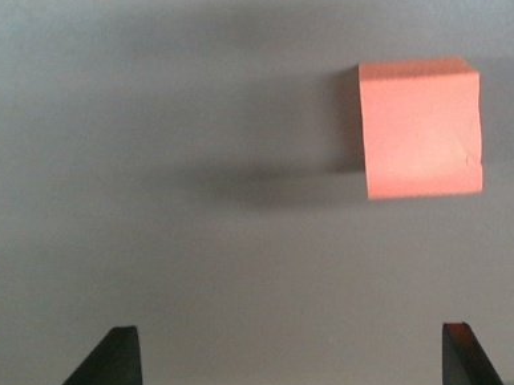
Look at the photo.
Where does the orange block at (419, 104) sit, left or right, with respect to the gripper?
A: left
B: right
Answer: B
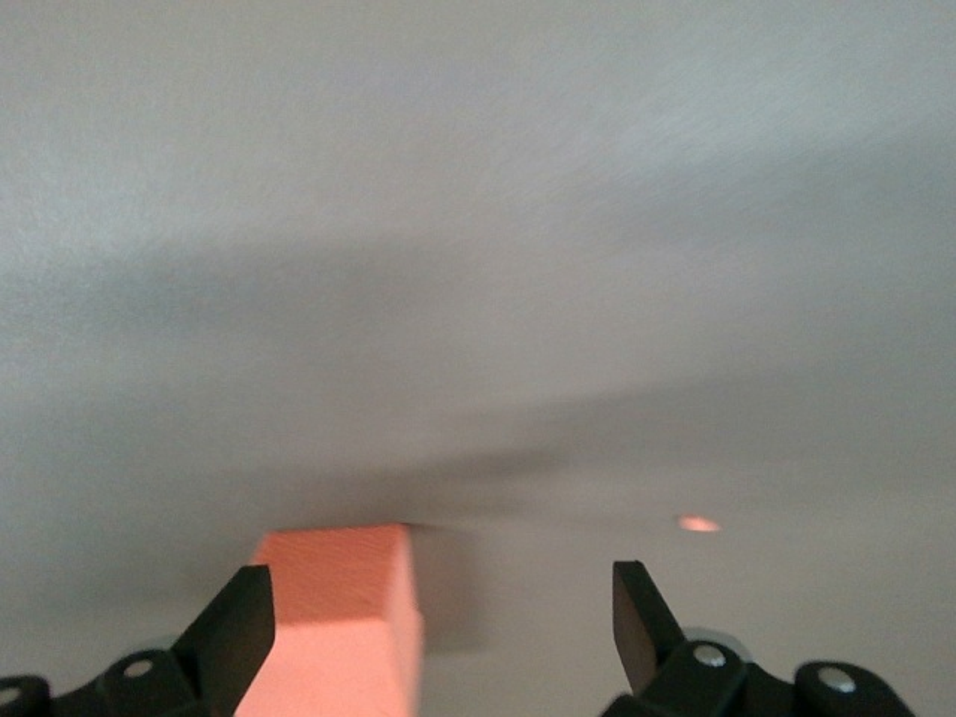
Where does the orange block at (344, 657) sit, left or right, with respect to the gripper?
A: left
B: right
Answer: A
